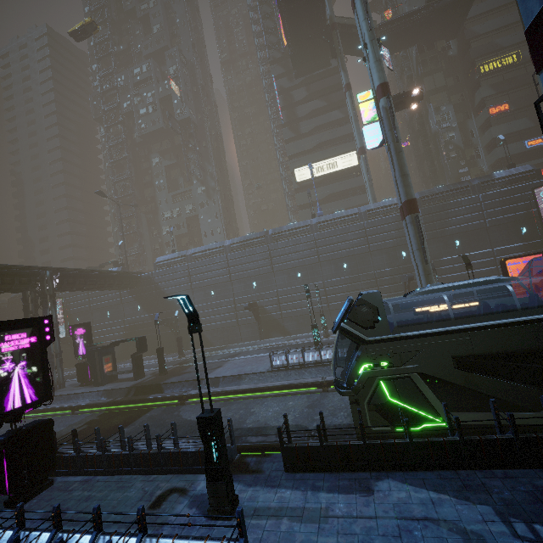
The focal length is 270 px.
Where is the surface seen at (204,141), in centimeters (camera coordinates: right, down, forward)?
(-1340, -2620, 5462)

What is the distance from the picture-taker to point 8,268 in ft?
81.6

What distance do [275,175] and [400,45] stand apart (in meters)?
41.7

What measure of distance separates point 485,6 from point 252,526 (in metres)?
62.1

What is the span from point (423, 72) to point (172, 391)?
5428 cm

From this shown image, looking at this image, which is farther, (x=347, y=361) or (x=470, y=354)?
(x=347, y=361)

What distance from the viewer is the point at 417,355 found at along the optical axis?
28.0 ft

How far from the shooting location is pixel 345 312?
9203mm

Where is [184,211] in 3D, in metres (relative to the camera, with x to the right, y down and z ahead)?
(-17.64, -12.13, 55.06)

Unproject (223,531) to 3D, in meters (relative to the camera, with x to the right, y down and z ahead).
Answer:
(-1.13, 6.11, 6.38)

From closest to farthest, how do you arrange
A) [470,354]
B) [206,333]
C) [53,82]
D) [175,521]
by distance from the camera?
[175,521] → [470,354] → [206,333] → [53,82]

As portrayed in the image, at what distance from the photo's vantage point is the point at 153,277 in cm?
3956

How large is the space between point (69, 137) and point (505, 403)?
9069cm

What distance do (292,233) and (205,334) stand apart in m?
18.0

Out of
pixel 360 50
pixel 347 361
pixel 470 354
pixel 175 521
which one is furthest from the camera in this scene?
pixel 360 50

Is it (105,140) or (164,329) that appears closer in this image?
(164,329)

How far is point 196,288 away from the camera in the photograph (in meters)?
37.7

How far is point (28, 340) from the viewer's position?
10.1m

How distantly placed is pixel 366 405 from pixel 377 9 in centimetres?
7083

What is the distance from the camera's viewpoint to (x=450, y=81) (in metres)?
42.0

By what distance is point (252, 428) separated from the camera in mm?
13570

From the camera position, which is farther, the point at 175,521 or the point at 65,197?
the point at 65,197

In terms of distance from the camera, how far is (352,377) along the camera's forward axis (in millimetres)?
9172
